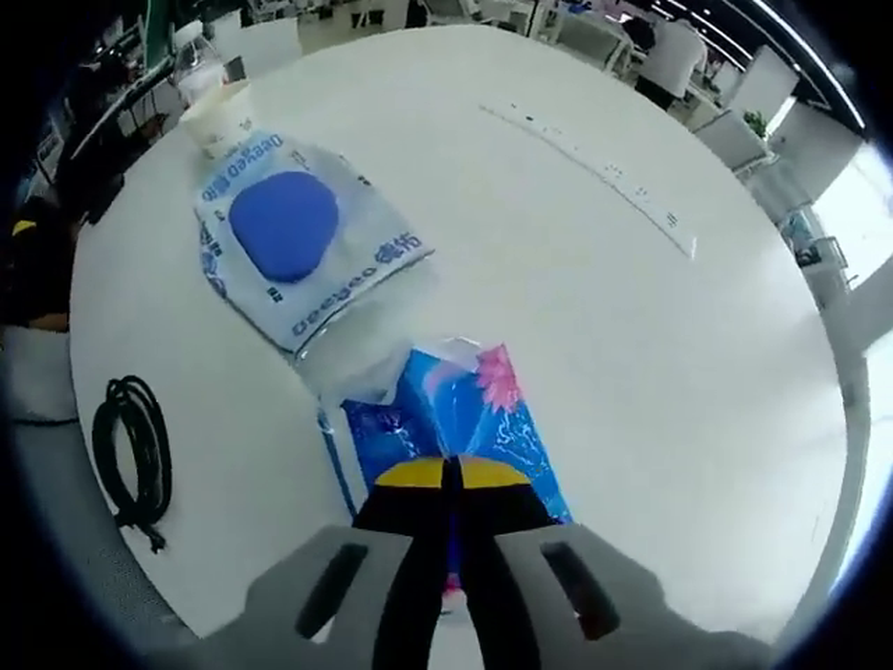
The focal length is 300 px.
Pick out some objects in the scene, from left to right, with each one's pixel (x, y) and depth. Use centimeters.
1. blue round object: [285, 222]; 16.8 cm
2. clear plastic ruler: [611, 173]; 25.5 cm

